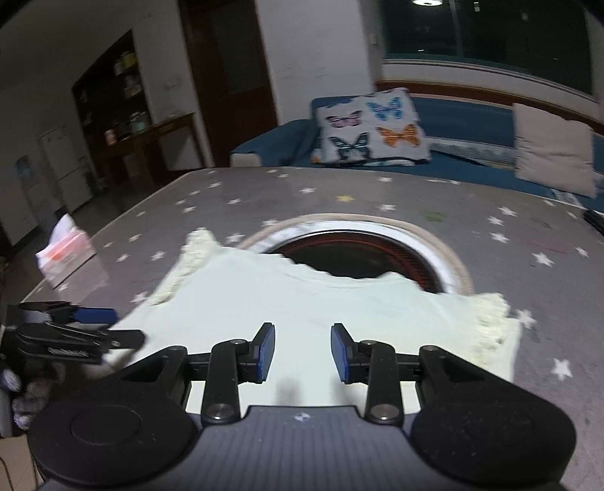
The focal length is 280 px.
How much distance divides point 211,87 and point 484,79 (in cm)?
246.4

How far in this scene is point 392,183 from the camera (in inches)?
18.92

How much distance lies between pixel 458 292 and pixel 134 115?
3275 mm

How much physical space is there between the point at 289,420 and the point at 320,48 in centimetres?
218.8

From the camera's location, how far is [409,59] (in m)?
1.803

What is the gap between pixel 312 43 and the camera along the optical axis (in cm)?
157.2

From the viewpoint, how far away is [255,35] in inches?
68.56

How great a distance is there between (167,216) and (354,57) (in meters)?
1.779

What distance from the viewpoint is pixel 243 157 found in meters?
1.428

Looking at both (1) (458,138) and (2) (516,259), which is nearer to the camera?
(2) (516,259)

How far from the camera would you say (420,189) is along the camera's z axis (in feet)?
1.471

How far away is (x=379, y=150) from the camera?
55.24 inches

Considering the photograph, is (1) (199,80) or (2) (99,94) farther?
(2) (99,94)

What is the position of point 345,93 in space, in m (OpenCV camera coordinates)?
(0.308, -1.205, 1.736)

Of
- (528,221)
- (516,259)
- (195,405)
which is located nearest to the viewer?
(195,405)

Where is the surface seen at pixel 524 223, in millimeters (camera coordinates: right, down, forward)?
(340, -58, 328)

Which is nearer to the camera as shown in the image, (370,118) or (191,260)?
(191,260)

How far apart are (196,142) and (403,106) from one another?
2136 mm

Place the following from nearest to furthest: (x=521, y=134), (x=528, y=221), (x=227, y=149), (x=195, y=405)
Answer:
(x=195, y=405)
(x=528, y=221)
(x=521, y=134)
(x=227, y=149)

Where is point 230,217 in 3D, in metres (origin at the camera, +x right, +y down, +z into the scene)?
(-0.124, -0.076, 0.468)

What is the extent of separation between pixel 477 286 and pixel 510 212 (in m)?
0.210

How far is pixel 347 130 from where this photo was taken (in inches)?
57.69

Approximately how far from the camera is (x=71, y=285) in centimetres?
38.4
